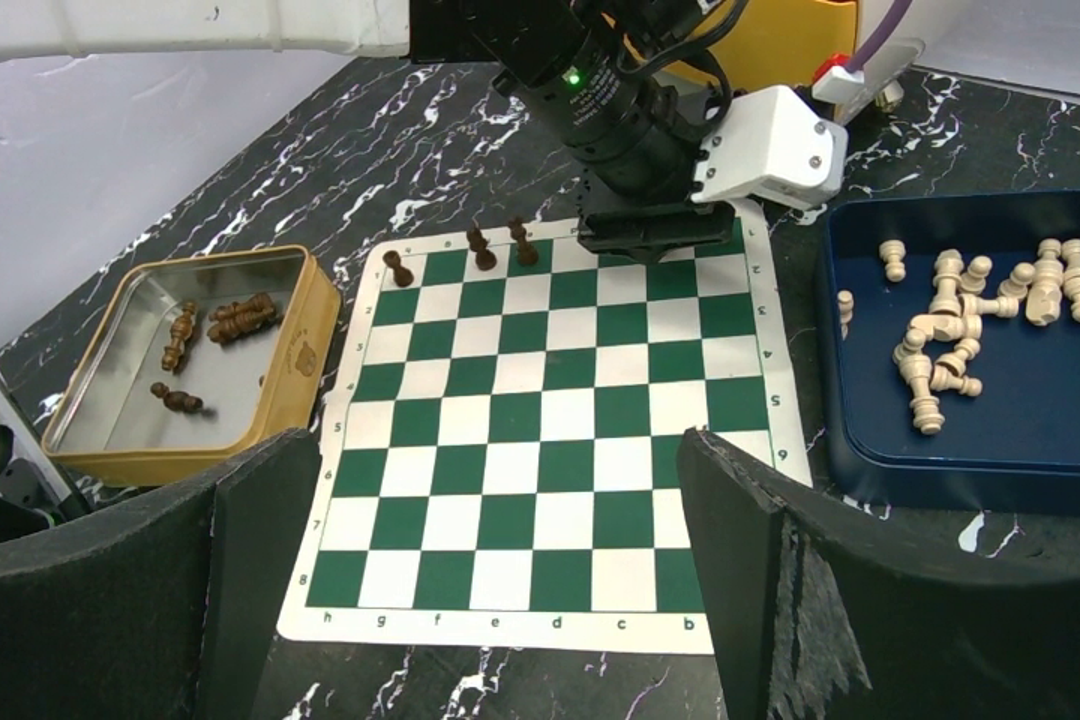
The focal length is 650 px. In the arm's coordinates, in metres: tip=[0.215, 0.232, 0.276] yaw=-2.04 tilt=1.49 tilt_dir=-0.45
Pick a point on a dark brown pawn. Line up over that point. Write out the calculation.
Dark brown pawn: pixel (405, 276)
Going straight down, the gripper lands at: (630, 663)
Offset right in the picture ≈ -0.152 m
Offset up in the picture ≈ 0.305 m
Picture right, in the arm's axes = (cos(yaw), sin(yaw)) = (cos(-2.04), sin(-2.04)) = (-0.452, -0.892)
Picture up, in the arm's axes = (-sin(yaw), cos(yaw)) = (0.892, -0.452)
Move = offset right * picture right + offset up * picture up = -0.152 * (-0.452, -0.892) + 0.305 * (0.892, -0.452) = (0.341, -0.002) m
Goal = tip + move = (0.215, 0.232) + (0.341, -0.002) = (0.556, 0.230) m
Length of the move = sqrt(0.341^2 + (-0.002)^2) = 0.341 m
Lined up before the move (within 0.02 m)? 0.341 >= 0.02, so no
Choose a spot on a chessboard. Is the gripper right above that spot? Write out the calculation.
Chessboard: pixel (533, 374)
Going straight down, the gripper lands at: (630, 663)
Offset right in the picture ≈ -0.048 m
Offset up in the picture ≈ 0.195 m
Picture right, in the arm's axes = (cos(yaw), sin(yaw)) = (cos(-2.04), sin(-2.04)) = (-0.452, -0.892)
Picture up, in the arm's axes = (-sin(yaw), cos(yaw)) = (0.892, -0.452)
Move = offset right * picture right + offset up * picture up = -0.048 * (-0.452, -0.892) + 0.195 * (0.892, -0.452) = (0.196, -0.045) m
Goal = tip + move = (0.215, 0.232) + (0.196, -0.045) = (0.411, 0.187) m
Length of the move = sqrt(0.196^2 + (-0.045)^2) = 0.201 m
Lined up (within 0.02 m)? 0.201 >= 0.02, so no
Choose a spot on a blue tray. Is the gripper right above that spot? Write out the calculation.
Blue tray: pixel (1028, 411)
Going straight down, the gripper lands at: (630, 663)
Offset right in the picture ≈ 0.245 m
Offset up in the picture ≈ 0.119 m
Picture right, in the arm's axes = (cos(yaw), sin(yaw)) = (cos(-2.04), sin(-2.04)) = (-0.452, -0.892)
Picture up, in the arm's axes = (-sin(yaw), cos(yaw)) = (0.892, -0.452)
Move = offset right * picture right + offset up * picture up = 0.245 * (-0.452, -0.892) + 0.119 * (0.892, -0.452) = (-0.005, -0.272) m
Goal = tip + move = (0.215, 0.232) + (-0.005, -0.272) = (0.210, -0.040) m
Length of the move = sqrt((-0.005)^2 + (-0.272)^2) = 0.272 m
Lined up (within 0.02 m)? 0.272 >= 0.02, so no
